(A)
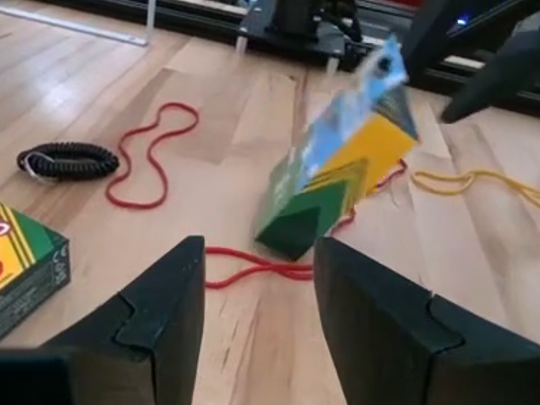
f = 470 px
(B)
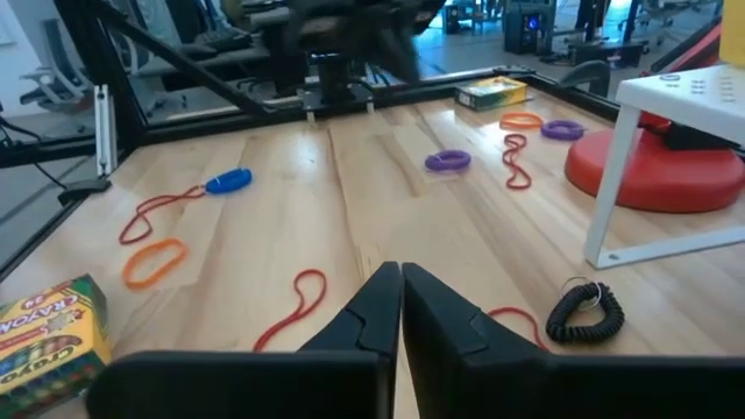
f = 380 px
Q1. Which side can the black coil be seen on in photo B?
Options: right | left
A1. right

